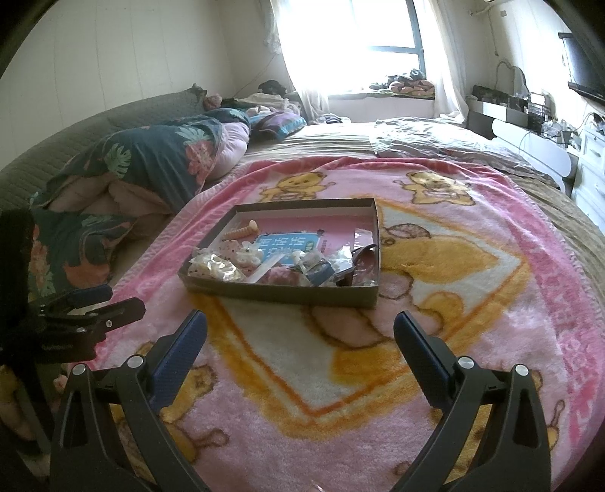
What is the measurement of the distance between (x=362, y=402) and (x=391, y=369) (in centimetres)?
4.6

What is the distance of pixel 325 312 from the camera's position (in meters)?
0.278

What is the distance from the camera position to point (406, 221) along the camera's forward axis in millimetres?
403

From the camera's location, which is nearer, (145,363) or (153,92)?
(145,363)

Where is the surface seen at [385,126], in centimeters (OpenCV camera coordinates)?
(53.1, -76.5, 124.1)

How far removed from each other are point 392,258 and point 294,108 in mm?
2288

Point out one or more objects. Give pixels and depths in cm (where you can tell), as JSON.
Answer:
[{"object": "shallow brown cardboard box", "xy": [279, 293], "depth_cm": 28.5}, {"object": "blue card", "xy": [287, 242], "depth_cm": 40.4}, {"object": "folded floral quilt", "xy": [151, 163], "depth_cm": 47.5}, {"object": "beige bead string", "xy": [241, 231]}, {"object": "grey sheet", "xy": [435, 148], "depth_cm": 70.1}]

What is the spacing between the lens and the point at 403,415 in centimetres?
15.4

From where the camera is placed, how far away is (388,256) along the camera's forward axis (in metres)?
0.342

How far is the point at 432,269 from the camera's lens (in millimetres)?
297

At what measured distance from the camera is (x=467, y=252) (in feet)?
1.000

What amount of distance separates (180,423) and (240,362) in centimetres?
10.2

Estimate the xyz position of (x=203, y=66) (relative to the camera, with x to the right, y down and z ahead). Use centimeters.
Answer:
(-105.8, -200.3, 179.6)

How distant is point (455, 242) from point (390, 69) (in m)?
2.946

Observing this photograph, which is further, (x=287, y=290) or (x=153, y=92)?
(x=153, y=92)

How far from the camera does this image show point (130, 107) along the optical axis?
3.611ft

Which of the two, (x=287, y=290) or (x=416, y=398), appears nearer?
(x=416, y=398)

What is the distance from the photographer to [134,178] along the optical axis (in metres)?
0.464
